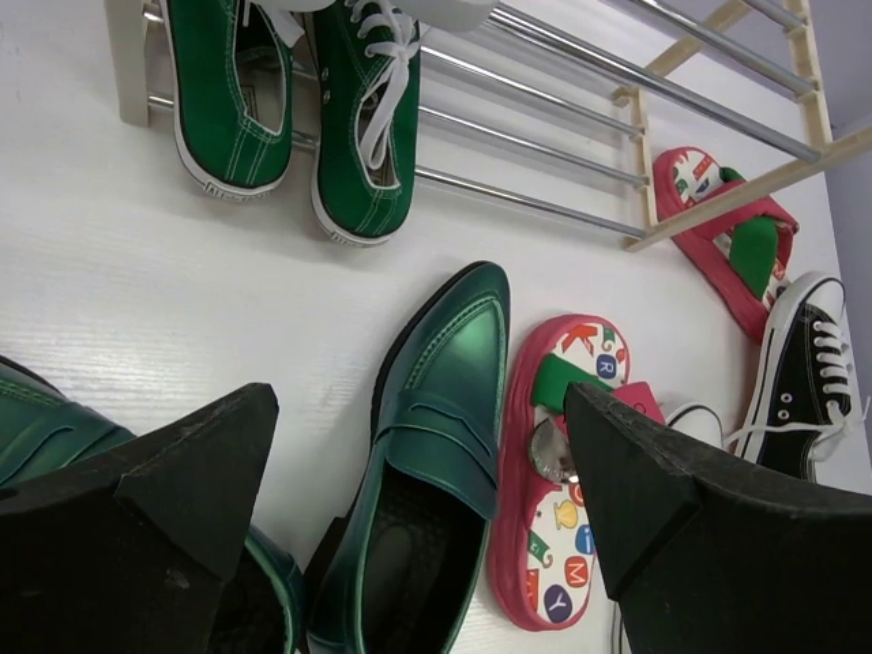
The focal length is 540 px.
Still short of the green loafers seen at column 443, row 342 after the jaws advance 30 centimetres straight ahead? Yes or no? -> no
In which direction and by how much should the end effector translate sideways to align with the green loafers seen at column 443, row 342? Use centimeters. -> 0.9 centimetres to the right
